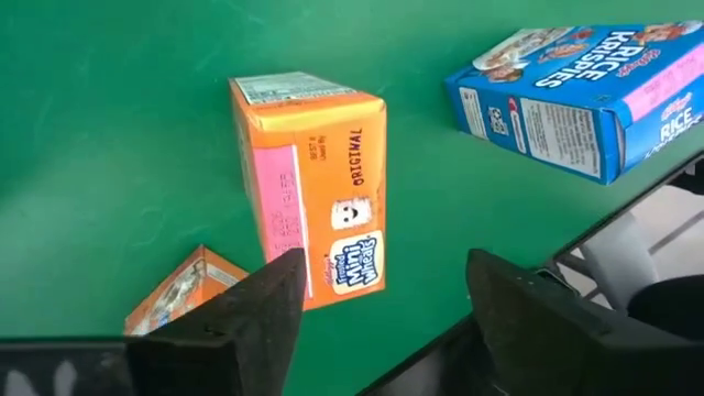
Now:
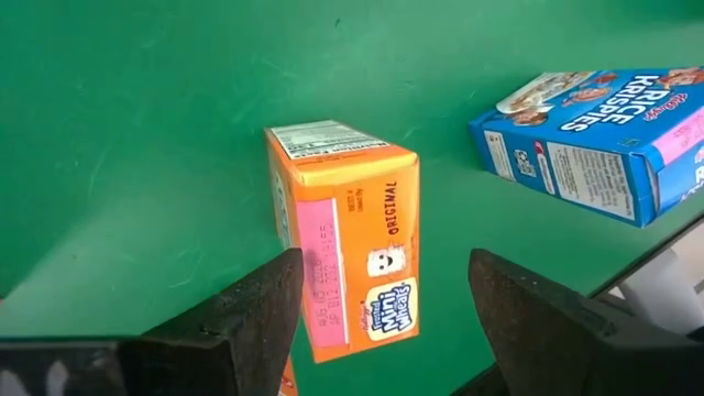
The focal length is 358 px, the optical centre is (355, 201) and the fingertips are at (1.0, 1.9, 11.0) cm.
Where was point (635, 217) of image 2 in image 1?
[600, 175]
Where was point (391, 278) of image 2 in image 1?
[356, 231]
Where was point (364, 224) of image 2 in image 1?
[327, 174]
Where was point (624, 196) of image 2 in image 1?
[592, 153]
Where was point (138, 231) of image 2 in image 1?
[93, 187]
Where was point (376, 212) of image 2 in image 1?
[340, 162]
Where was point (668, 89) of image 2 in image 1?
[642, 45]
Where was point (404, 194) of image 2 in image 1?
[370, 142]
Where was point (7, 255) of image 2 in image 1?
out of view
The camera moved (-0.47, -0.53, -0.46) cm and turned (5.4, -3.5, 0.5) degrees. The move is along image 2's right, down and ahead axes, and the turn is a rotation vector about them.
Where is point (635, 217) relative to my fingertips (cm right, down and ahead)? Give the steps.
Same point in image 1: (600, 175)
Lens distortion: small
Corrected for the turn = (600, 175) rotated by (-5.4, 3.5, -0.5) degrees = (633, 206)
Shift in y = 206 − 217 = -11 px
Pixels from centre = 206 − 201 = 5 px
Depth = (focal length × move down − pixels from centre × move ahead) / shift = (358 × (-0.53) − 5 × (-0.46)) / (-11) = (-189.74 − (-2.3)) / (-11) = -187.44 / (-11) = 17.0 cm
Right of the camera ≈ 13.5 cm
Down from the camera ≈ 0.8 cm
Offset = (right, down, depth) − fingertips = (13.5, 0.8, 17.0) − (1.0, 1.9, 11.0) = (12.5, -1.1, 6.0) cm
Would closing now pinch that exact spot? no
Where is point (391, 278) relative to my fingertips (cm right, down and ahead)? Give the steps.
Same point in image 1: (356, 231)
Lens distortion: small
Corrected for the turn = (356, 231) rotated by (-5.4, 3.5, -0.5) degrees = (378, 265)
Shift in x = 378 − 391 = -13 px
Pixels from centre = 378 − 355 = 23 px
Depth = (focal length × move right − pixels from centre × move ahead) / shift = (358 × (-0.47) − 23 × (-0.46)) / (-13) = (-168.26 − (-10.58)) / (-13) = -157.68 / (-13) = 12.1 cm
Right of the camera = (x − centre x) × depth / focal length = (391 − 355) × 12.1 / 358 = 1.2 cm
Down from the camera = (y − centre y) × depth / focal length = (278 − 201) × 12.1 / 358 = 2.6 cm
Offset = (right, down, depth) − fingertips = (1.2, 2.6, 12.1) − (1.0, 1.9, 11.0) = (0.2, 0.7, 1.1) cm
Would closing now pinch that exact spot? maybe
